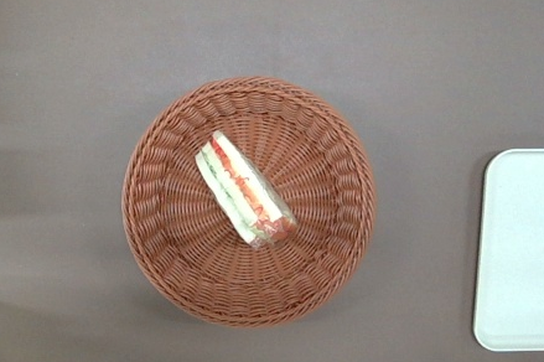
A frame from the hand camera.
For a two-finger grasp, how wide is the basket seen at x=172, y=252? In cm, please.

29.2 centimeters.

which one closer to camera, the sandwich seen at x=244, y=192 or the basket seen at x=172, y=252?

The sandwich.

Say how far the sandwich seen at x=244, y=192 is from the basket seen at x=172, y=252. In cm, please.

15.4 centimeters.

